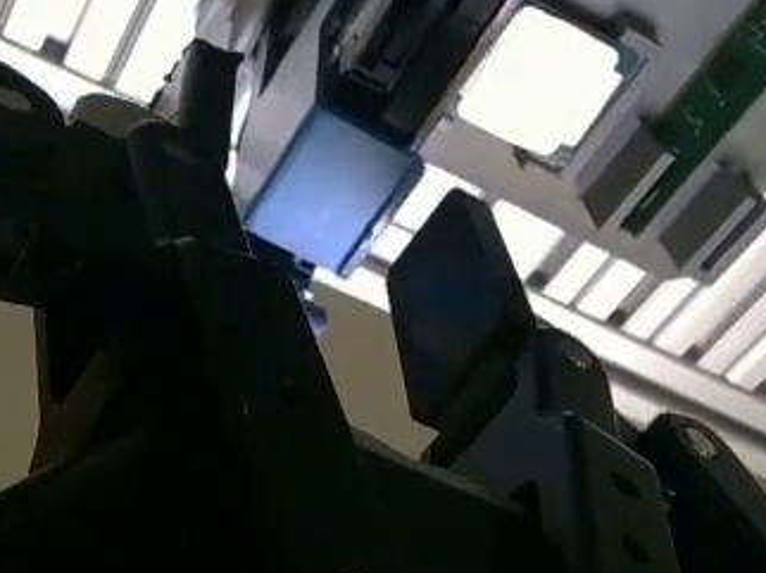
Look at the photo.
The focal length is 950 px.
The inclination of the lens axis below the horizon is 51°.
